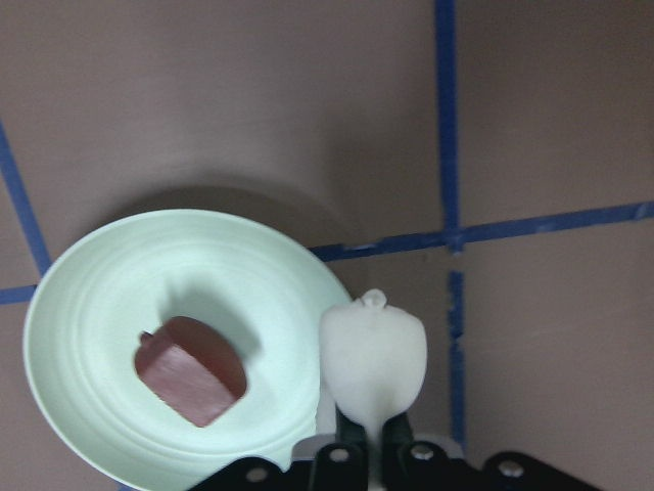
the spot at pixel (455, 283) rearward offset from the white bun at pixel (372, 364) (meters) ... 0.137
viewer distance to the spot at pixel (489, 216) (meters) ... 0.270
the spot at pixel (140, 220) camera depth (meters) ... 0.245
